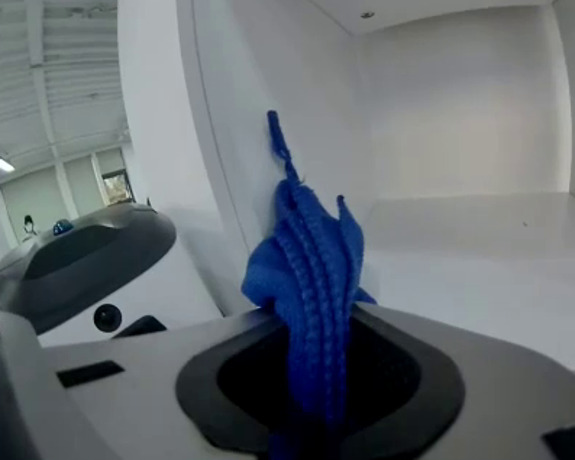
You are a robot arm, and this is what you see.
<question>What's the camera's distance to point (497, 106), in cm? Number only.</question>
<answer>15.6</answer>
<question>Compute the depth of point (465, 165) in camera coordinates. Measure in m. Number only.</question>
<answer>0.214</answer>
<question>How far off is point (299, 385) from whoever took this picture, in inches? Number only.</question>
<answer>3.3</answer>
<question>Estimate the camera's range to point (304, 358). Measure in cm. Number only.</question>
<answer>8.4</answer>
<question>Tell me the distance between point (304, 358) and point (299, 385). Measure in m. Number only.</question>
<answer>0.014</answer>
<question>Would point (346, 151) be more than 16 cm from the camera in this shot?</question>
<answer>Yes</answer>
